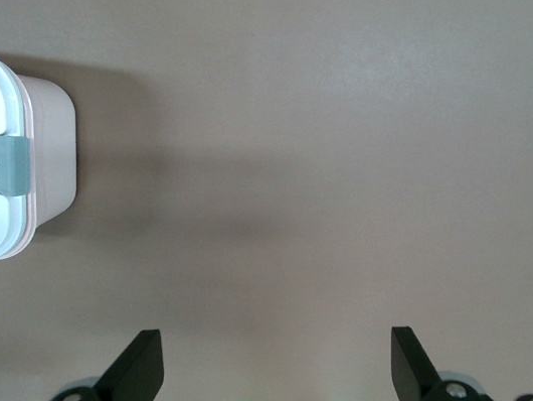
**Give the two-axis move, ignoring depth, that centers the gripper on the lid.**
Left by 31cm, up by 8cm.

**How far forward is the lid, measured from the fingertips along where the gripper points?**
26cm.

